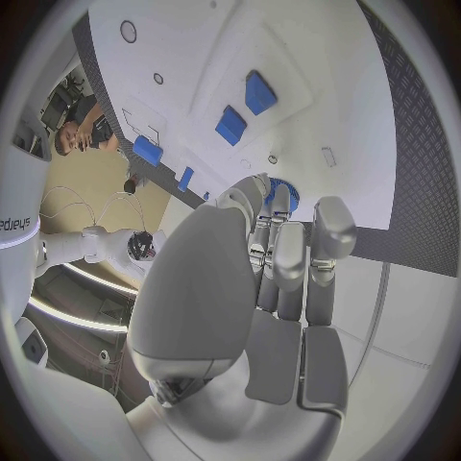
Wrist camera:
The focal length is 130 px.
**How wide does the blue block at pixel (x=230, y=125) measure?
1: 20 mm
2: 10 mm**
1

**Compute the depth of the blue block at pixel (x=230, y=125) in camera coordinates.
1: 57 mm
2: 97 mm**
2

